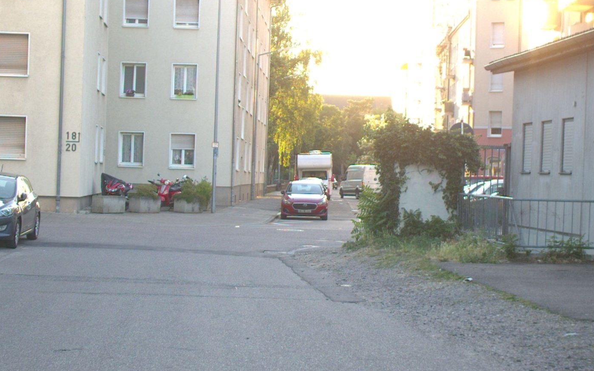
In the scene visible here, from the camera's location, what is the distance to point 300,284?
22430 mm

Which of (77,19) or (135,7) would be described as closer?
(77,19)

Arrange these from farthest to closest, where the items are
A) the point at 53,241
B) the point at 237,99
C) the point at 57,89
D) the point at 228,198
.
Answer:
1. the point at 237,99
2. the point at 228,198
3. the point at 57,89
4. the point at 53,241

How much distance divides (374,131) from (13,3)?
66.9 ft

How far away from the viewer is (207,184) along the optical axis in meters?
54.4

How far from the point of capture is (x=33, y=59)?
1928 inches

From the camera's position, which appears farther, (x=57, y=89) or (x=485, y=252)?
(x=57, y=89)

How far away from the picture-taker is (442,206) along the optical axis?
31.4 m

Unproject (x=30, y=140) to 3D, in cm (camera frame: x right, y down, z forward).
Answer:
(-894, -152, 4899)

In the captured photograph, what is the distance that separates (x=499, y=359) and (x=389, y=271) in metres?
11.4

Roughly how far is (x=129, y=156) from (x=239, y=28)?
755 centimetres

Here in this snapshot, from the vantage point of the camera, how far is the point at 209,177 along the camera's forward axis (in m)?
65.4

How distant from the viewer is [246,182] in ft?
217

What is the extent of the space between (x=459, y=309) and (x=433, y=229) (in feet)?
45.6

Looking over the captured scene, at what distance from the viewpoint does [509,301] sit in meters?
18.0

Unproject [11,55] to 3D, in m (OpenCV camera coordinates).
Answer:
(-9.58, -4.34, 48.91)

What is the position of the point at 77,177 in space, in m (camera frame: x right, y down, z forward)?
(-7.34, -0.26, 48.80)

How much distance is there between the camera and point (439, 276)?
22.4 m

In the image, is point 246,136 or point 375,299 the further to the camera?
point 246,136

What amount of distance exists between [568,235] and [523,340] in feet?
45.7

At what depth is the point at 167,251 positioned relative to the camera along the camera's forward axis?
1184 inches

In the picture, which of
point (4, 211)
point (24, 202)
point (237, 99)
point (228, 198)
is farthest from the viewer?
point (237, 99)

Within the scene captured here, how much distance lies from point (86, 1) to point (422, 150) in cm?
2081
